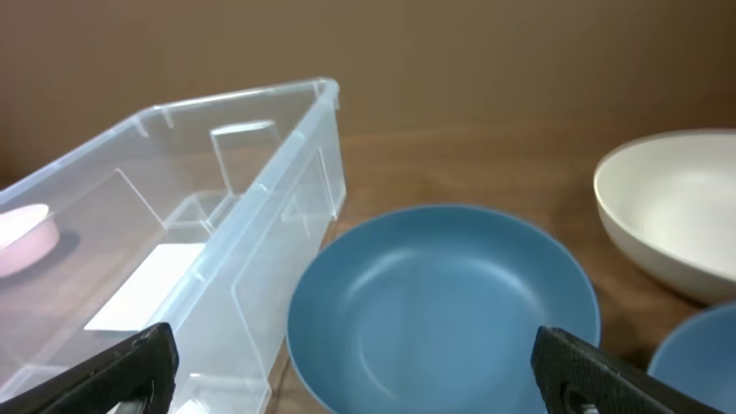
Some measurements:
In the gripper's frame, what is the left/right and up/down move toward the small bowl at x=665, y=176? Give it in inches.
11.2 right, 1.9 down
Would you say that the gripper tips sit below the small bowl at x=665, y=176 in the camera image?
yes
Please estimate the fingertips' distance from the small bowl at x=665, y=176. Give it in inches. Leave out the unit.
15.3
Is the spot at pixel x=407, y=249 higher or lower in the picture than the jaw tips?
higher
